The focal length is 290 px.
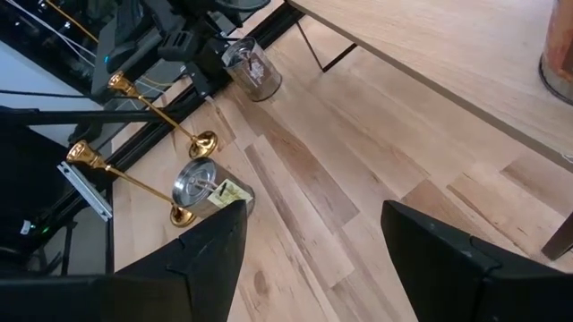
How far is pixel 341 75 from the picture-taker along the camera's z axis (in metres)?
0.487

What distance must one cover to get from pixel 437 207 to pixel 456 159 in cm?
6.1

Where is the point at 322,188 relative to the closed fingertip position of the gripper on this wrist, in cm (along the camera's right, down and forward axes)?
(3.1, 1.8, 28.3)

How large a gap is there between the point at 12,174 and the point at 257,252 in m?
0.644

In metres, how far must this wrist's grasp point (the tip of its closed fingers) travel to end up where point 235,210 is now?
0.033

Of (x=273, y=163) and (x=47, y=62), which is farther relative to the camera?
(x=47, y=62)

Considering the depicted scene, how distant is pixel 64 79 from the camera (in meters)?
3.100

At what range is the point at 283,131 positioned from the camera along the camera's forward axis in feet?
1.597

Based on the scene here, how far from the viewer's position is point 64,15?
295.5 cm

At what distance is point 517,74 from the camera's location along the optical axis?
0.184 meters

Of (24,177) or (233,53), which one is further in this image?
(24,177)

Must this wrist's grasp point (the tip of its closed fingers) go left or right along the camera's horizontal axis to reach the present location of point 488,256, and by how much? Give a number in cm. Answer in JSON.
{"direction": "right", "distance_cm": 3.3}

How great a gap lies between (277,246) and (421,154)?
0.705 ft

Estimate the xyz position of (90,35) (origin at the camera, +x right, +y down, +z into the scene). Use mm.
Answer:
(-2201, -1380, 3131)

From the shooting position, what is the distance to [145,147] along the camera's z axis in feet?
2.219

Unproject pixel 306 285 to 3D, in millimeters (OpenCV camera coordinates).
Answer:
(17, 144, 335)

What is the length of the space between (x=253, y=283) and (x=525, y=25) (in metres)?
0.368

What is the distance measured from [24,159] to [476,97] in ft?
2.796

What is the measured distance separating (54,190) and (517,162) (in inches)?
36.68

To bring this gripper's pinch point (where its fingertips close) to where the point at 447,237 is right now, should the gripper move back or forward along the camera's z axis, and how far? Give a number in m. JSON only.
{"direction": "back", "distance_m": 0.036}

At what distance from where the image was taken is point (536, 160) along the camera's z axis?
0.939ft

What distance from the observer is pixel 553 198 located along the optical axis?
265 mm

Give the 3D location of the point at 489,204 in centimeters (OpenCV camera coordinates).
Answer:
(19.7, 4.3, 28.7)

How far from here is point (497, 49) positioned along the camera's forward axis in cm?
20.1

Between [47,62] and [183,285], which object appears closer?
[183,285]

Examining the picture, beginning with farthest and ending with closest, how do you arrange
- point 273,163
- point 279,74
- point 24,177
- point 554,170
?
point 24,177
point 279,74
point 273,163
point 554,170

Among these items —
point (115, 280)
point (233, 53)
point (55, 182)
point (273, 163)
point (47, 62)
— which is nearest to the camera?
point (115, 280)
